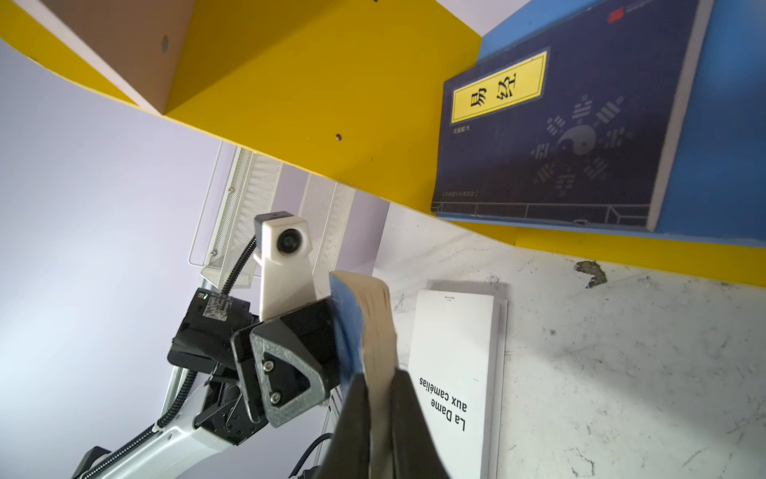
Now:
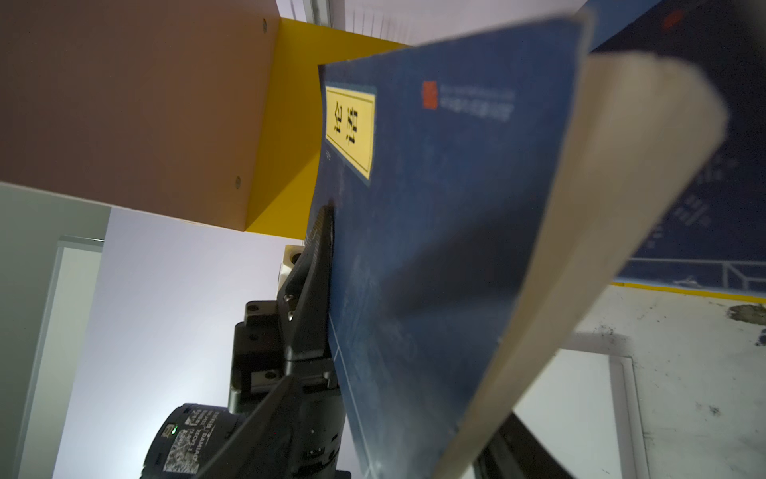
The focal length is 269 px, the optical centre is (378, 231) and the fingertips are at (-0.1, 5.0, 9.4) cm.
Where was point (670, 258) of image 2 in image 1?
[574, 203]
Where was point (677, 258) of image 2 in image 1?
[579, 203]
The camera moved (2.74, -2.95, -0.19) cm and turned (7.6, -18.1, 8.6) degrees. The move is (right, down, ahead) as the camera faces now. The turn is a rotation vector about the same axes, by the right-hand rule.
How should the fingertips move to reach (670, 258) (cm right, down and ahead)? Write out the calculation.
Match in image 1: (574, 203)
Lens distortion: small
Without the rotation = (574, 203) rotated by (-7.6, 18.1, -8.6) degrees = (738, 188)
Disparity in y = 188 − 258 = -70 px
Pixels from centre = 188 − 231 = -43 px
Depth = (focal length × move down − pixels from centre × move ahead) ÷ disparity = (269 × (-2.95) − (-43) × (-0.19)) ÷ (-70) = (-793.55 − 8.17) ÷ (-70) = -801.72 ÷ (-70) = 11.5 cm
Right of the camera = (x − centre x) × depth ÷ focal length = (670 − 378) × 11.5 ÷ 269 = 12.5 cm
Down from the camera = (y − centre y) × depth ÷ focal length = (258 − 231) × 11.5 ÷ 269 = 1.2 cm
Offset = (right, down, depth) − fingertips = (12.5, 1.2, 11.5) − (-0.1, 5.0, 9.4) = (12.6, -3.8, 2.1) cm
Is that point where the fingertips would close? no
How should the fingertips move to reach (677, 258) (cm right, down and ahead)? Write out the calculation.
Match in image 1: (579, 203)
Lens distortion: small
Without the rotation = (579, 203) rotated by (-7.6, 18.1, -8.6) degrees = (747, 187)
Disparity in y = 187 − 258 = -71 px
Pixels from centre = 187 − 231 = -44 px
Depth = (focal length × move down − pixels from centre × move ahead) ÷ disparity = (269 × (-2.95) − (-44) × (-0.19)) ÷ (-71) = (-793.55 − 8.36) ÷ (-71) = -801.91 ÷ (-71) = 11.3 cm
Right of the camera = (x − centre x) × depth ÷ focal length = (677 − 378) × 11.3 ÷ 269 = 12.6 cm
Down from the camera = (y − centre y) × depth ÷ focal length = (258 − 231) × 11.3 ÷ 269 = 1.1 cm
Offset = (right, down, depth) − fingertips = (12.6, 1.1, 11.3) − (-0.1, 5.0, 9.4) = (12.7, -3.9, 1.9) cm
Is that point where the fingertips would close? no
